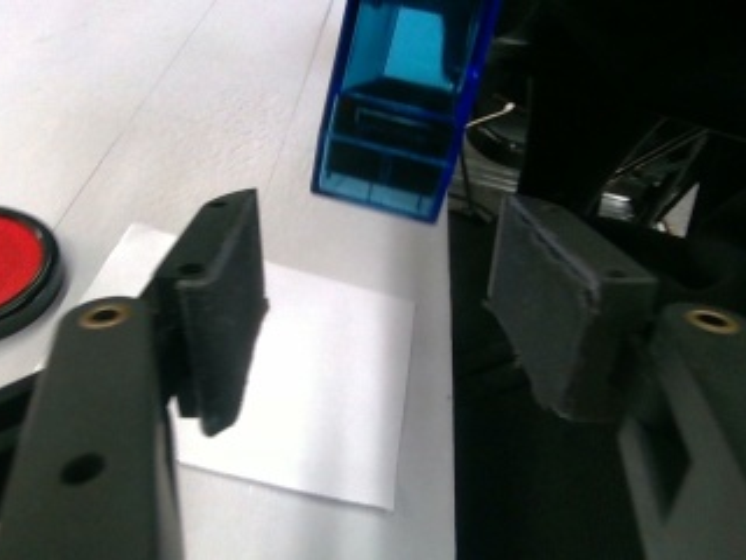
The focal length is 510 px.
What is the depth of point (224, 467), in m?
0.19
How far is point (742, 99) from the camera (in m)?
0.31
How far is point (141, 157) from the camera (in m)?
0.28
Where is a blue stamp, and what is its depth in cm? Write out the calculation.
Pixel: (399, 106)
Edges: (334, 77), (469, 113)
Size in the image = √((469 - 334)² + (113 - 77)²) = 140 px
True size ≈ 3.1 cm
Distance from the camera = focal length × true size / size in the image = 510 × 3.1 / 140 = 11.3 cm
